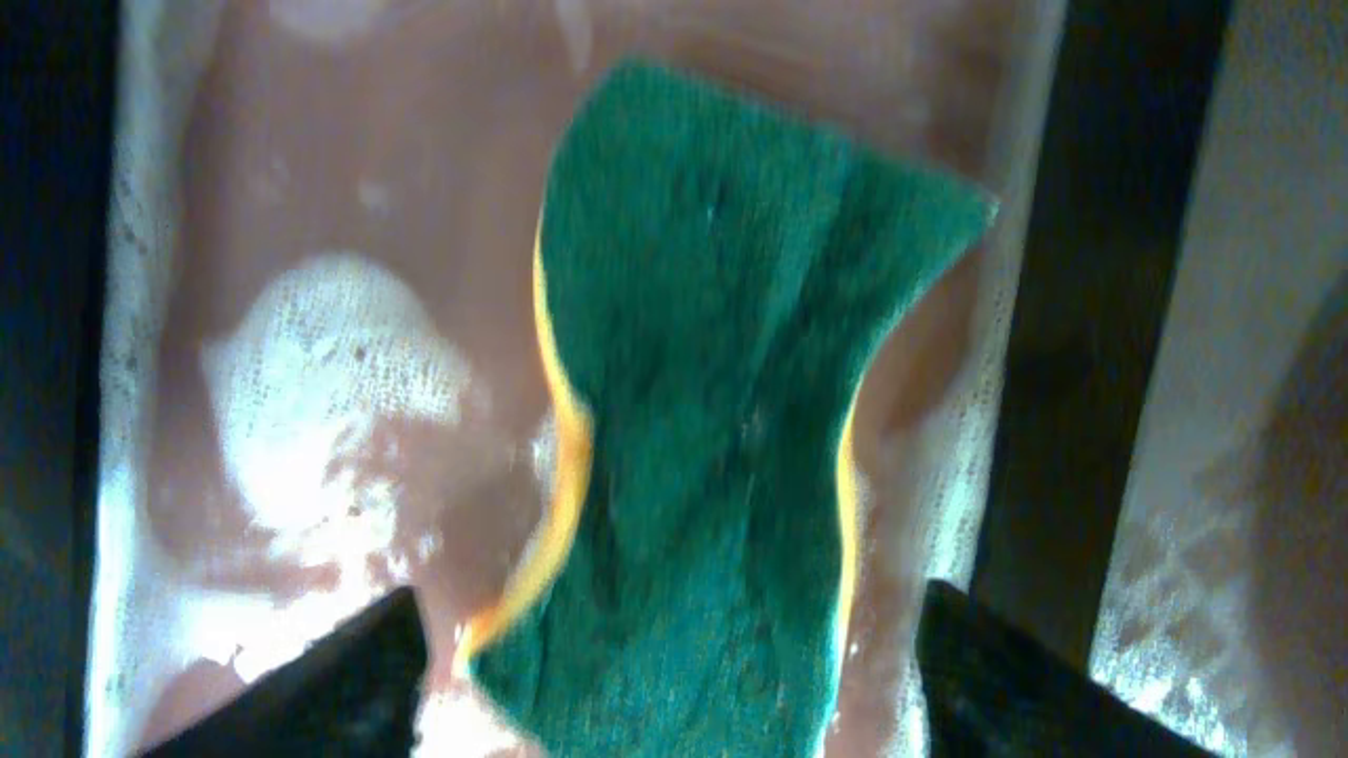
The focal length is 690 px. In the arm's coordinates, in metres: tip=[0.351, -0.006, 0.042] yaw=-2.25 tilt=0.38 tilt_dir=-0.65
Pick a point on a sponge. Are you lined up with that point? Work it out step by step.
Sponge: at (717, 401)
Going straight down, the gripper lands at: (671, 568)
Offset right in the image ≈ 0.008 m
Offset up in the image ≈ 0.028 m
Image right, in the arm's axes = (cos(yaw), sin(yaw)) = (cos(-2.25), sin(-2.25)) = (-0.628, -0.778)
Image up, in the arm's axes = (-sin(yaw), cos(yaw)) = (0.778, -0.628)
Move = offset right × image right + offset up × image up = 0.008 × (-0.628, -0.778) + 0.028 × (0.778, -0.628) = (0.017, -0.024) m
Target = tip + move = (0.351, -0.006) + (0.017, -0.024) = (0.368, -0.030) m
Length of the move = √(0.017² + (-0.024)²) = 0.029 m
Lined up (within 0.02 m)? 0.029 ≥ 0.02, so no
